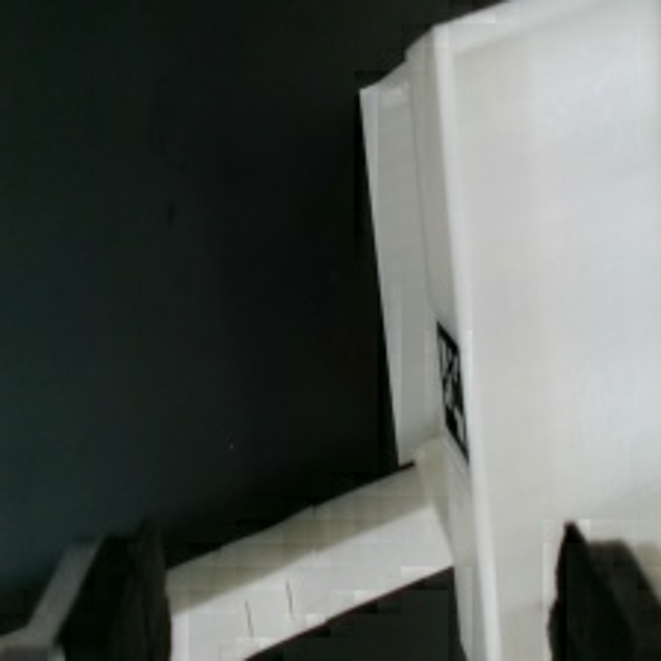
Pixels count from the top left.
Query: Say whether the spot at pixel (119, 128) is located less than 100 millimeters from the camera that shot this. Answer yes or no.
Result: No.
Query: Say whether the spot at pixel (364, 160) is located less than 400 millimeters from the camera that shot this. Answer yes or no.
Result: Yes.
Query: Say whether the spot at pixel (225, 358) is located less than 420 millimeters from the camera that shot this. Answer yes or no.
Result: Yes.
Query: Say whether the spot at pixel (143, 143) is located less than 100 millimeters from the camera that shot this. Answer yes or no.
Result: No.
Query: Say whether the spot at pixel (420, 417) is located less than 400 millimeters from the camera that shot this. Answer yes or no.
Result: Yes.
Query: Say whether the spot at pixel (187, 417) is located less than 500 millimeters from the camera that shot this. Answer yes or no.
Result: Yes.
